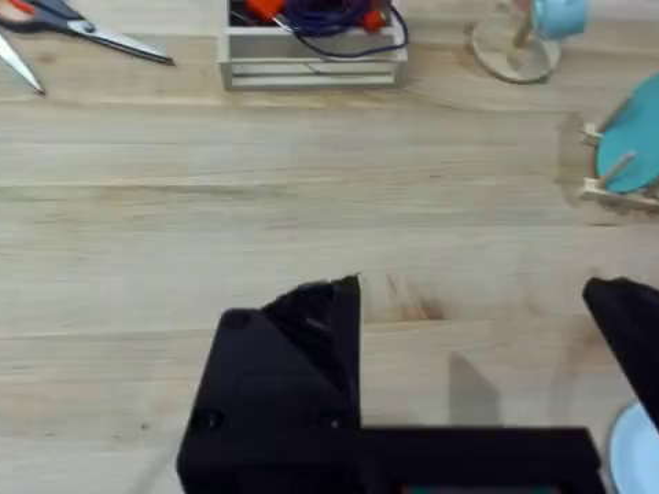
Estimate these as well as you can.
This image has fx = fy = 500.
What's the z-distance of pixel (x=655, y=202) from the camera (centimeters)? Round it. Approximately 48 cm.
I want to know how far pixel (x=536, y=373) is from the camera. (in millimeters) Approximately 426 mm.
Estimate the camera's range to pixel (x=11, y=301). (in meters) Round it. Approximately 0.43 m.
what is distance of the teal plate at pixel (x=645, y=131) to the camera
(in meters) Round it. Approximately 0.45 m.
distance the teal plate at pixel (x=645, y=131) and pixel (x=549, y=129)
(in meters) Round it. Approximately 0.10 m.
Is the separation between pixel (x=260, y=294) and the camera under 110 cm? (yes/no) Yes.
